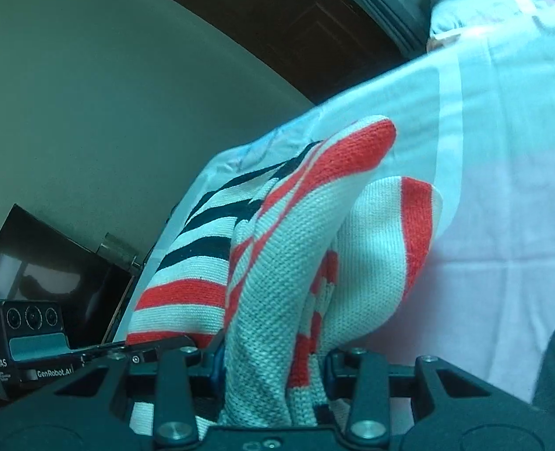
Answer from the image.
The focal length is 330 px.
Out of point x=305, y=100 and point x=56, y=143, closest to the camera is point x=56, y=143.
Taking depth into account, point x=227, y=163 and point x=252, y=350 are 632 mm apart.
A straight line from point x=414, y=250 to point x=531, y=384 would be 86 mm long.
